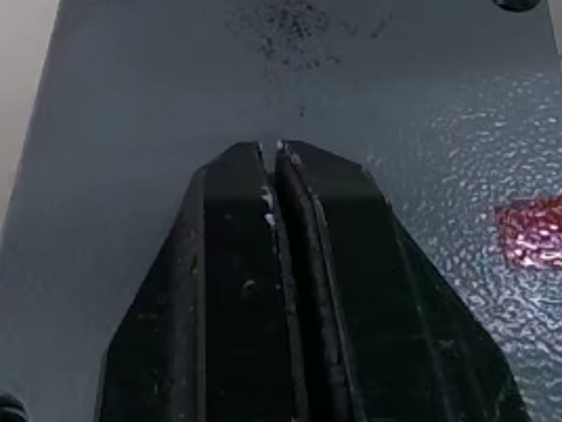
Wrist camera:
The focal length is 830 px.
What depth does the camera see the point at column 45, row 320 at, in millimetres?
Close to 93 mm.

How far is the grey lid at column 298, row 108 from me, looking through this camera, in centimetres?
Maybe 10.8 cm.

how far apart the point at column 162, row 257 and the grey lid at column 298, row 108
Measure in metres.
Straight line: 0.034 m.

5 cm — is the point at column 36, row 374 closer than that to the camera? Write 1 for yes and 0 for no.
0

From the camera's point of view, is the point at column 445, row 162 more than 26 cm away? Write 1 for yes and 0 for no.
0

